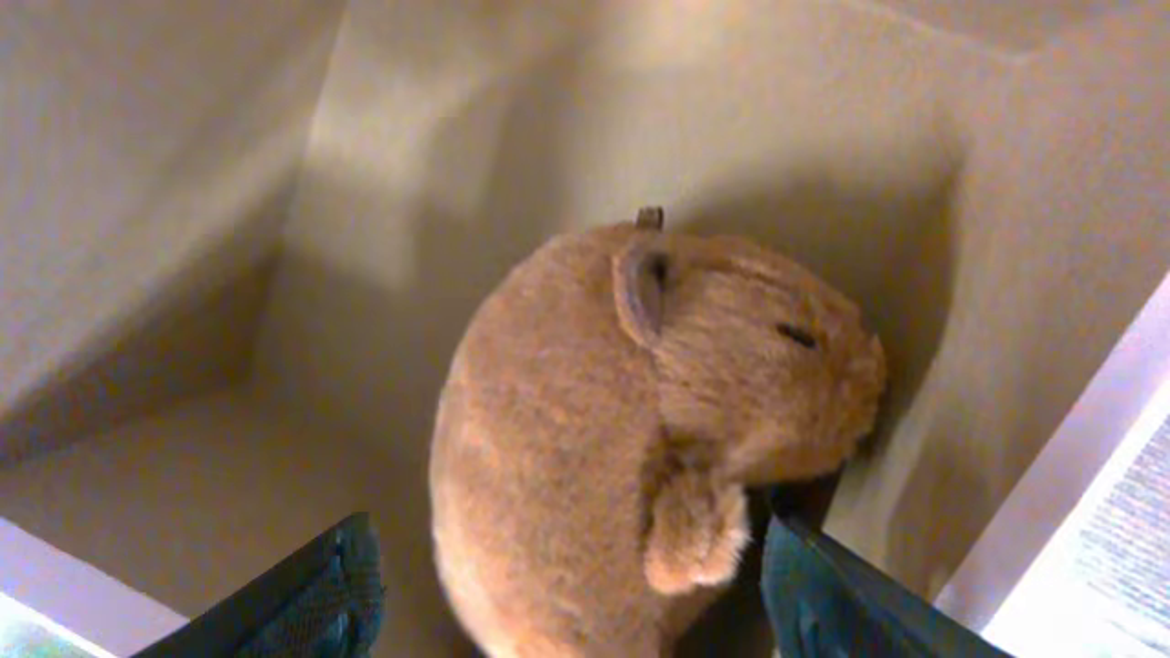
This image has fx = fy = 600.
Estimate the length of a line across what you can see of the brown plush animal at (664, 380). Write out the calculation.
Physical size ≈ 10.1 cm
Endpoints: (456, 610), (778, 255)
Apparent size = √((778 − 456)² + (610 − 255)²) = 479 px
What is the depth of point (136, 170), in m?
0.14
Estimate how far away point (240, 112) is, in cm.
16.6
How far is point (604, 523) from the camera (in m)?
0.12
